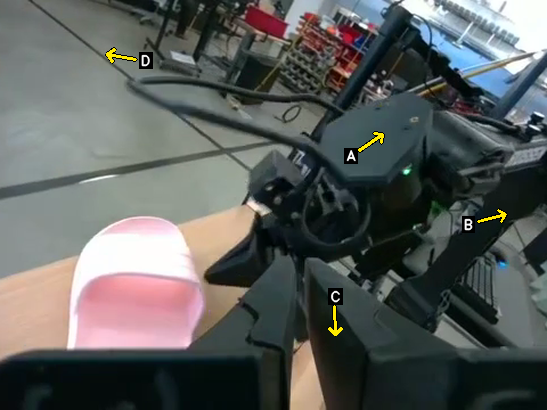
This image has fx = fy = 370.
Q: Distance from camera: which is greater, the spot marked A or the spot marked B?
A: Of the spot marked A and the spot marked B, the more remote from the camera is the spot marked B.
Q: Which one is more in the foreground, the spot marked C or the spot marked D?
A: Between the spot marked C and the spot marked D, the one more in the foreground is the spot marked C.
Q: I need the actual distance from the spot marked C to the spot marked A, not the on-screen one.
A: In the real scene, the spot marked C and the spot marked A are separated by 20.1 cm, point to point.
